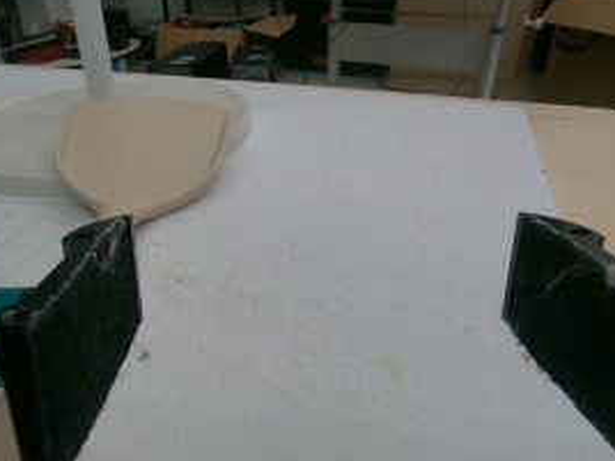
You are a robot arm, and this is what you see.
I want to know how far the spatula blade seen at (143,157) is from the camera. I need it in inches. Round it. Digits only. 11
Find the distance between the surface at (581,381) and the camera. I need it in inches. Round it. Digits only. 3
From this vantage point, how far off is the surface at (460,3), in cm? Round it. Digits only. 208
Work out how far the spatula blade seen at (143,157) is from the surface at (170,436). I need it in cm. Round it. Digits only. 18
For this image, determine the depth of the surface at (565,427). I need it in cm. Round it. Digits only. 15
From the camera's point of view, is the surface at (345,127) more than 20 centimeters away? Yes
